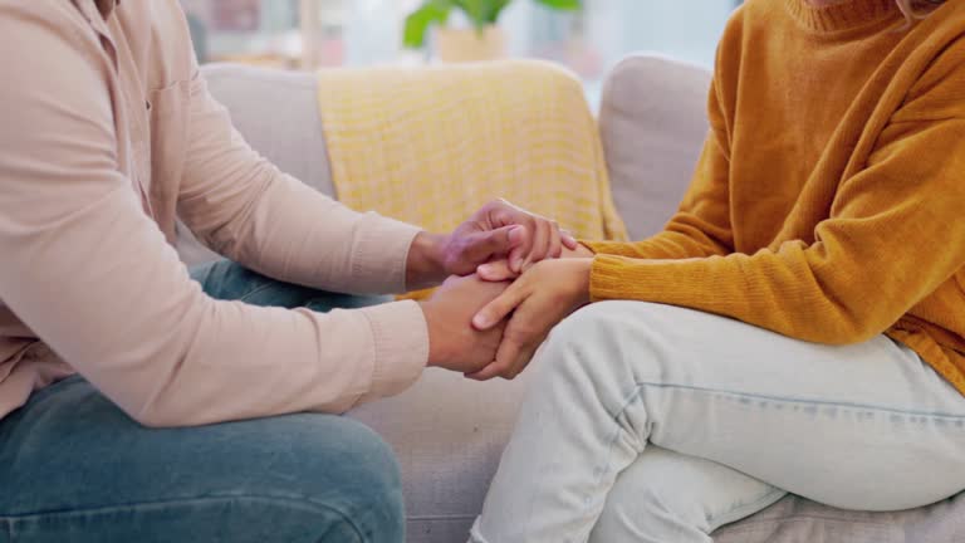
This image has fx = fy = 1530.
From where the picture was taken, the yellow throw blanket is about 7.4 ft away.
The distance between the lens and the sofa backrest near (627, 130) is 7.6 ft.
